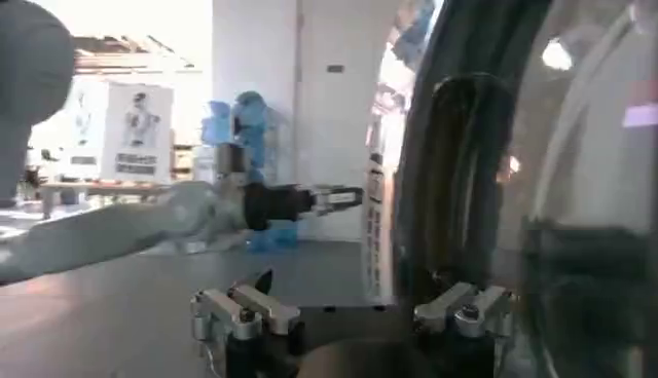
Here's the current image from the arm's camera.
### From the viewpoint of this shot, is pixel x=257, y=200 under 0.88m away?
yes

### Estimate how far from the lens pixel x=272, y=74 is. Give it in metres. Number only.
2.85

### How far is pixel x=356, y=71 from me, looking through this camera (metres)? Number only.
2.82

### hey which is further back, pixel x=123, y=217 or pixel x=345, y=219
pixel x=345, y=219

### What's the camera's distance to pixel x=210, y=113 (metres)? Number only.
2.67

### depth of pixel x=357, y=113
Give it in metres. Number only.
2.85

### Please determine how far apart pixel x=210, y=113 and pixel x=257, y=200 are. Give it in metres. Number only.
2.49

